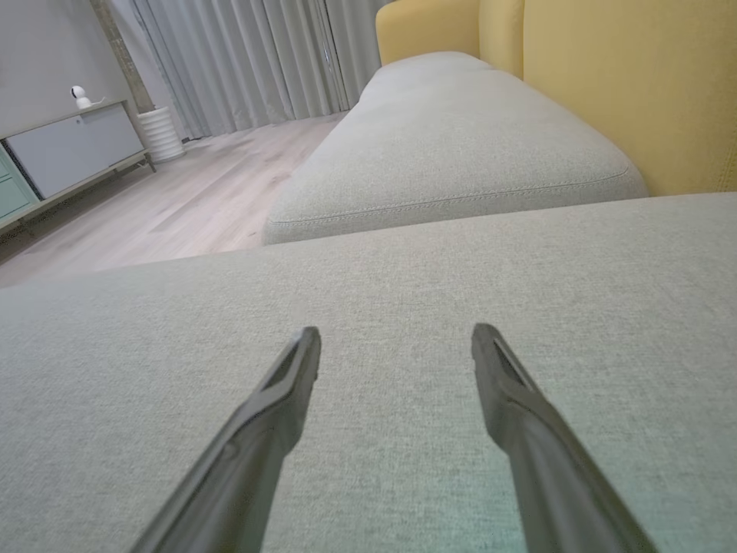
**Question:** Let me know how far beyond the point at (297, 270) the spot located at (665, 85) sits along the viewing direction. A rough figure will do.
**Answer:** approximately 7 inches

**Question:** For this image, determine the depth of the point at (560, 266). A rough figure will do.
**Answer:** approximately 10 inches

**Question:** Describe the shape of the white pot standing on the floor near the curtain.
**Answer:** Round with stacked horizontal ridges

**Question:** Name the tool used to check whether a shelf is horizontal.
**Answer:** A spirit level

**Question:** What's the depth of the point at (337, 81) in this frame? A rough figure will do.
**Answer:** approximately 134 inches

**Question:** The point at (337, 81) and the spot located at (665, 85): distance? A rough figure will do.
**Answer:** approximately 131 inches

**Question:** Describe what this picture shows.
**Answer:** A two-fingered gripper reaches over a pale grey upholstered seat, with yellow sofa parts, a wood-look floor, a low cabinet and grey curtains behind it.

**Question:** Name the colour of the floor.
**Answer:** Pale greyish-pink wood tone

